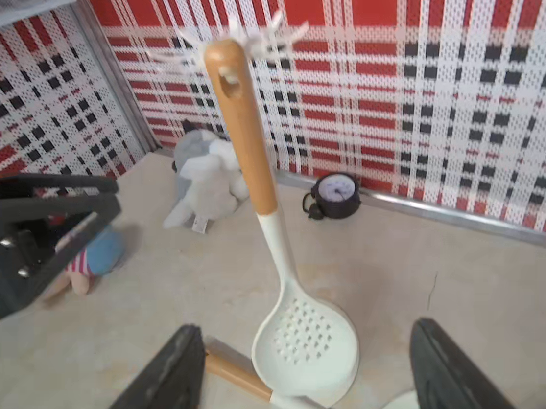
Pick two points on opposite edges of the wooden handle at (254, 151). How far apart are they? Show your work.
Real size ≈ 11.8 cm
Opposite edges: (219, 41), (274, 211)
Size in pixels = √((274 - 219)² + (211 - 41)²) = 179 px
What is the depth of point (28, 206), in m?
0.208
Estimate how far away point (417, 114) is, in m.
0.565
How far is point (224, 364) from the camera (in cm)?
42.9
